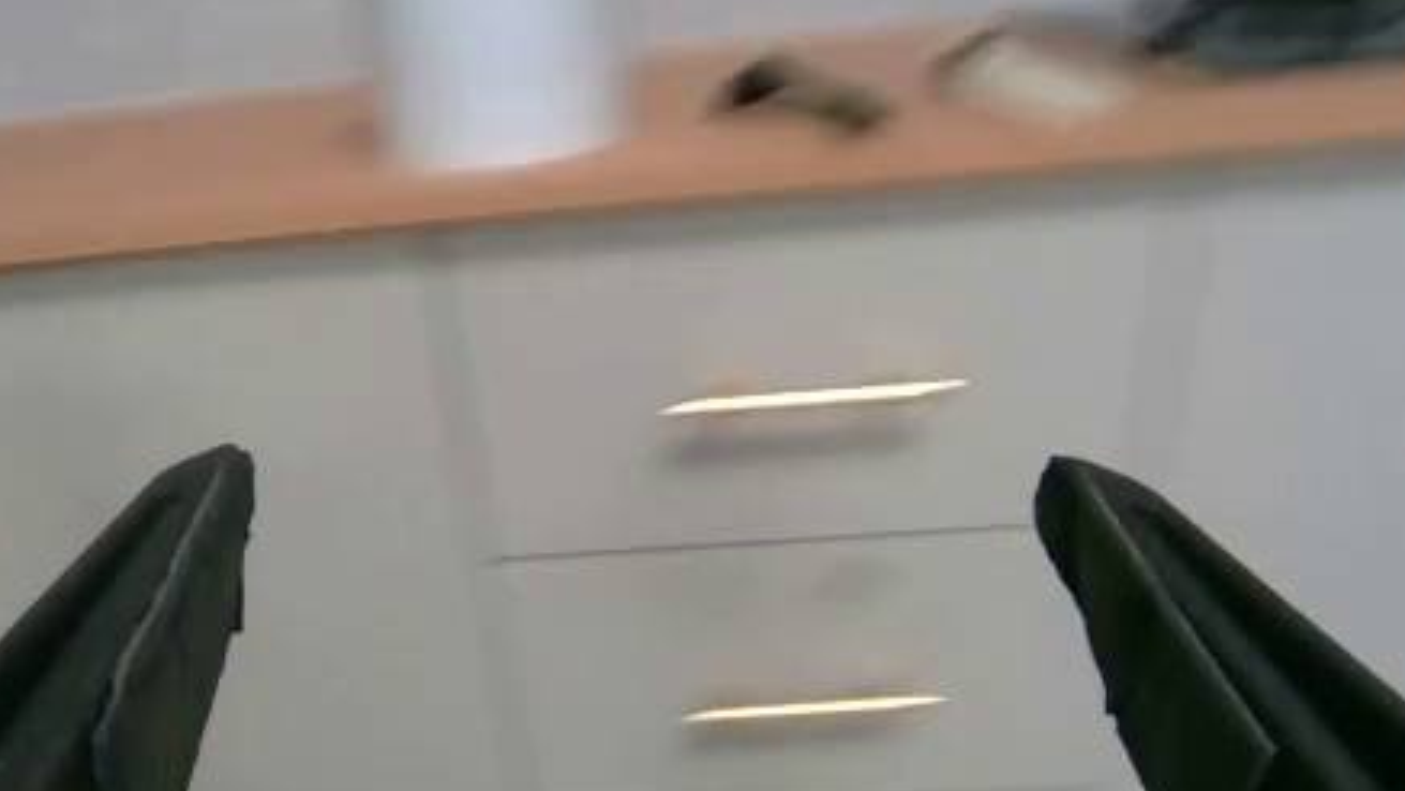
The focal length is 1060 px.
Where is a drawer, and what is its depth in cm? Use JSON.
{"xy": [811, 303], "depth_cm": 58.5}
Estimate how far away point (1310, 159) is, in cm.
54.7
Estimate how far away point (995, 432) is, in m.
0.624
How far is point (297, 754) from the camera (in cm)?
76.0
